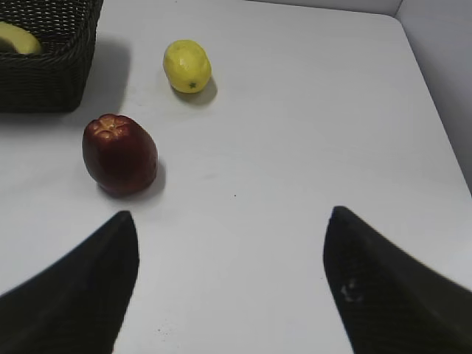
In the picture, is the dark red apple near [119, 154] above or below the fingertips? above
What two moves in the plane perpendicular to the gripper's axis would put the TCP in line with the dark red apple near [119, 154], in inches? left 4.1in; down 2.4in
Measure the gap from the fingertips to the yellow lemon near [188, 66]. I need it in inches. ~13.9in
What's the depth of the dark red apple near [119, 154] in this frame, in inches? ~13.4in
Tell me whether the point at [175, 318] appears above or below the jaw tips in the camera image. below
